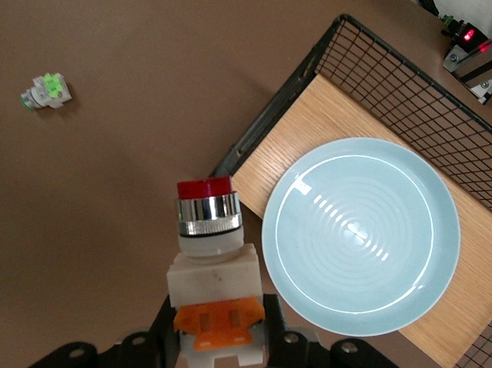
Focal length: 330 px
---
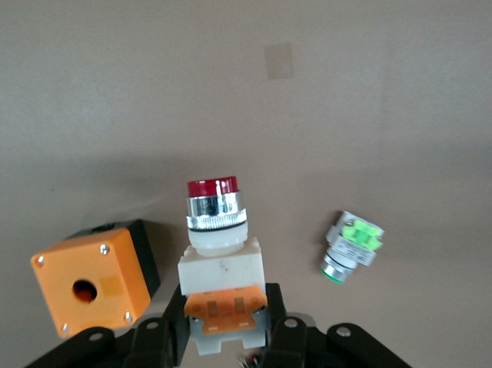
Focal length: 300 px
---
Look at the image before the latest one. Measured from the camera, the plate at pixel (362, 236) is 12.5 inches away.
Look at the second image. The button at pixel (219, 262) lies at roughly 5.1 inches from the camera.
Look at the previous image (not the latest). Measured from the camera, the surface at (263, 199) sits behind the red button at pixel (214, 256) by 7.5 inches.
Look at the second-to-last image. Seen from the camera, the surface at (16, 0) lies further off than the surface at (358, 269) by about 6.9 inches.
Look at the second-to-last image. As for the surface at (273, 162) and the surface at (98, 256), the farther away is the surface at (98, 256).
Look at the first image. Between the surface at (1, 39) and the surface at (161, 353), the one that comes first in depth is the surface at (161, 353).
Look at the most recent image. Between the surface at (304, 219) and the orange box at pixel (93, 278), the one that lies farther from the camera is the surface at (304, 219).
